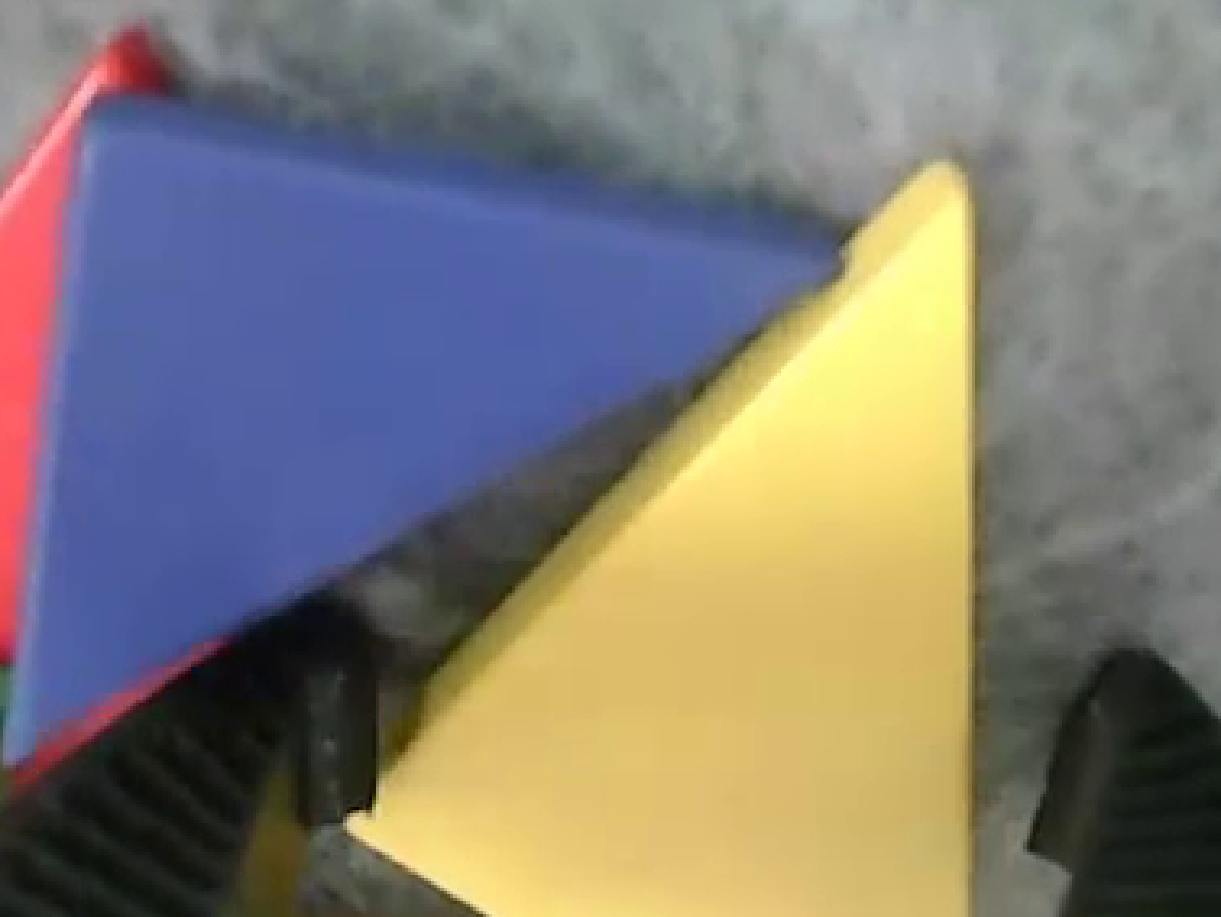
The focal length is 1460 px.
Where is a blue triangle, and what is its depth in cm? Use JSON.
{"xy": [325, 328], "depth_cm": 9.3}
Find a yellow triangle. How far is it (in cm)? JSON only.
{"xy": [684, 766], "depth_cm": 11.1}
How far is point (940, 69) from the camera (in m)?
0.093
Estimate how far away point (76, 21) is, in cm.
9.5
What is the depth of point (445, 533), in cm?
11.2
